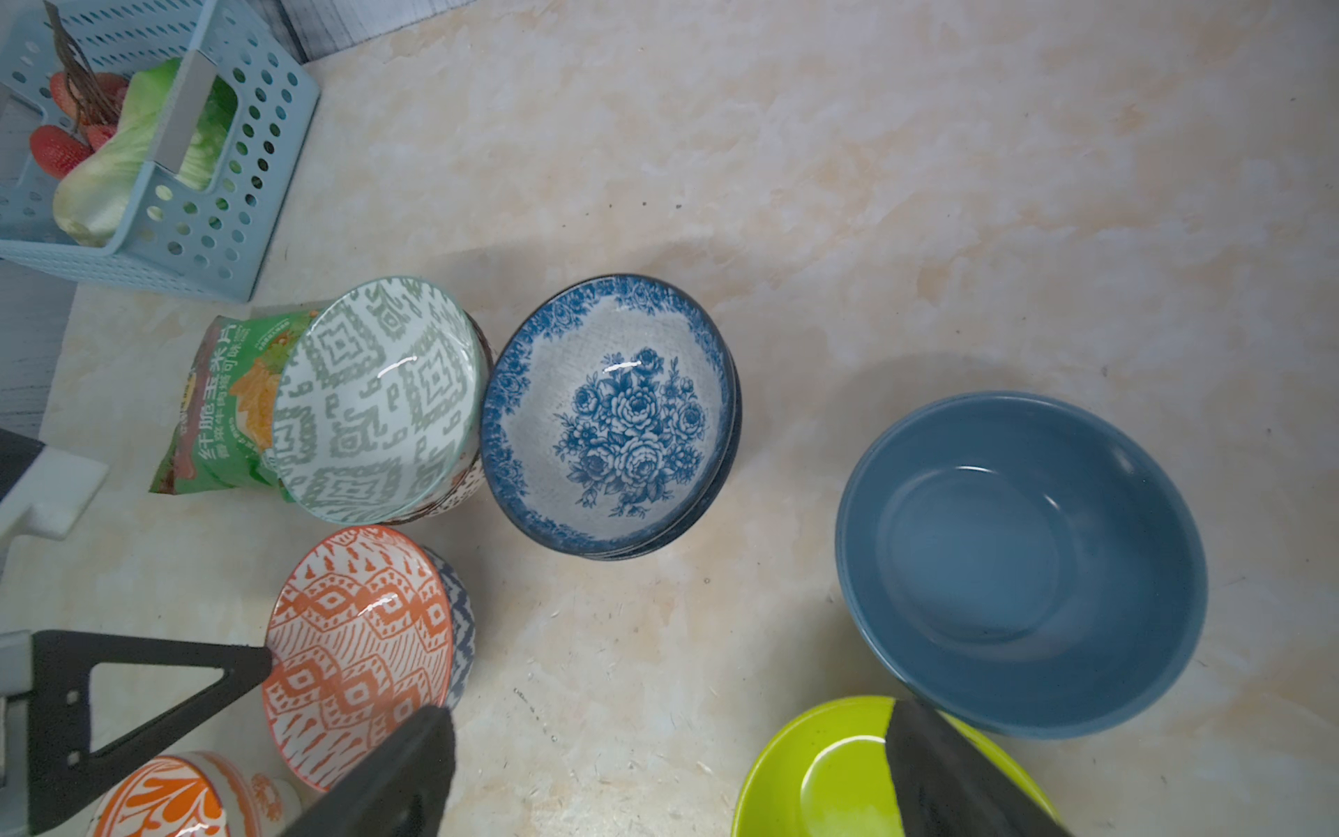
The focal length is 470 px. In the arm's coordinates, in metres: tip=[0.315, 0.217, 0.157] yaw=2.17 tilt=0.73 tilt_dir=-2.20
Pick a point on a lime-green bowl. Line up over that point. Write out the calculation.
Lime-green bowl: pixel (832, 776)
Where the gripper would land: (751, 614)
Offset right in the image ≈ 0.033 m
Offset up in the image ≈ -0.058 m
Image right, in the arm's axes = (cos(yaw), sin(yaw)) = (cos(2.17), sin(2.17)) = (-0.564, 0.826)
Image up, in the arm's axes = (-sin(yaw), cos(yaw)) = (-0.826, -0.564)
Move = offset right × image right + offset up × image up = 0.033 × (-0.564, 0.826) + (-0.058) × (-0.826, -0.564) = (0.029, 0.060) m
Target = tip + move = (0.315, 0.217) + (0.029, 0.060) = (0.344, 0.277) m
Length of the move = √(0.029² + 0.060²) = 0.067 m
Lined up already (within 0.02 m)? 0.067 ≥ 0.02, so no
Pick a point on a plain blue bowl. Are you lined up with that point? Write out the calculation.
Plain blue bowl: pixel (1020, 562)
Where the gripper would land: (751, 614)
Offset right in the image ≈ 0.114 m
Offset up in the image ≈ 0.025 m
Image right, in the arm's axes = (cos(yaw), sin(yaw)) = (cos(2.17), sin(2.17)) = (-0.564, 0.826)
Image up, in the arm's axes = (-sin(yaw), cos(yaw)) = (-0.826, -0.564)
Move = offset right × image right + offset up × image up = 0.114 × (-0.564, 0.826) + 0.025 × (-0.826, -0.564) = (-0.085, 0.080) m
Target = tip + move = (0.315, 0.217) + (-0.085, 0.080) = (0.230, 0.297) m
Length of the move = √((-0.085)² + 0.080²) = 0.117 m
Lined up (within 0.02 m)? 0.117 ≥ 0.02, so no
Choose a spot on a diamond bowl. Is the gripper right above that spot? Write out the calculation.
Diamond bowl: pixel (359, 653)
Where the gripper would land: (751, 614)
Offset right in the image ≈ -0.199 m
Offset up in the image ≈ -0.022 m
Image right, in the arm's axes = (cos(yaw), sin(yaw)) = (cos(2.17), sin(2.17)) = (-0.564, 0.826)
Image up, in the arm's axes = (-sin(yaw), cos(yaw)) = (-0.826, -0.564)
Move = offset right × image right + offset up × image up = -0.199 × (-0.564, 0.826) + (-0.022) × (-0.826, -0.564) = (0.130, -0.152) m
Target = tip + move = (0.315, 0.217) + (0.130, -0.152) = (0.445, 0.065) m
Length of the move = √(0.130² + (-0.152)²) = 0.200 m
Lined up (within 0.02 m)? 0.200 ≥ 0.02, so no
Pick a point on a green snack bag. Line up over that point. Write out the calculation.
Green snack bag: pixel (218, 406)
Where the gripper would land: (751, 614)
Offset right in the image ≈ -0.328 m
Offset up in the image ≈ 0.110 m
Image right, in the arm's axes = (cos(yaw), sin(yaw)) = (cos(2.17), sin(2.17)) = (-0.564, 0.826)
Image up, in the arm's axes = (-sin(yaw), cos(yaw)) = (-0.826, -0.564)
Move = offset right × image right + offset up × image up = -0.328 × (-0.564, 0.826) + 0.110 × (-0.826, -0.564) = (0.094, -0.333) m
Target = tip + move = (0.315, 0.217) + (0.094, -0.333) = (0.409, -0.116) m
Length of the move = √(0.094² + (-0.333)²) = 0.346 m
Lined up already (within 0.02 m)? 0.346 ≥ 0.02, so no
